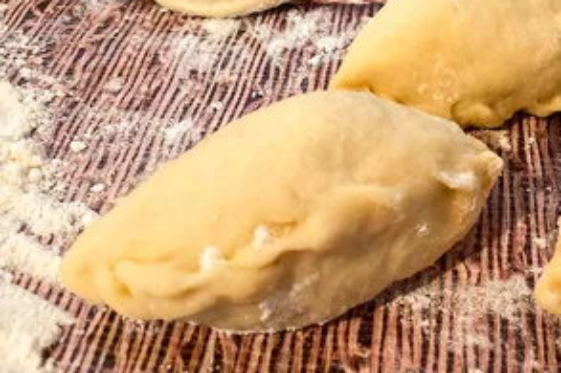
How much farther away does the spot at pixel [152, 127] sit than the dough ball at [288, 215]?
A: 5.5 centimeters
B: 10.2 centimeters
A
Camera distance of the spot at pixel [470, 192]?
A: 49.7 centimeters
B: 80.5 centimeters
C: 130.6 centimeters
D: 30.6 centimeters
D
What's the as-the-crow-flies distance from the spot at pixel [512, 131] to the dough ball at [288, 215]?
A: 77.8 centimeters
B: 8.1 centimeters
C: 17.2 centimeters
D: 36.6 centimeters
B
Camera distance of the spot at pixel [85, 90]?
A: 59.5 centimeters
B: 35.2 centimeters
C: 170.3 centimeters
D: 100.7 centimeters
B
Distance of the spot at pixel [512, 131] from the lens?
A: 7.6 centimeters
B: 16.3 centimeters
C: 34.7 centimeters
C
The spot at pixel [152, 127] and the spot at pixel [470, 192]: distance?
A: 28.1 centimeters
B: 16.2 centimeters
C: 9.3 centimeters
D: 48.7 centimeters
C
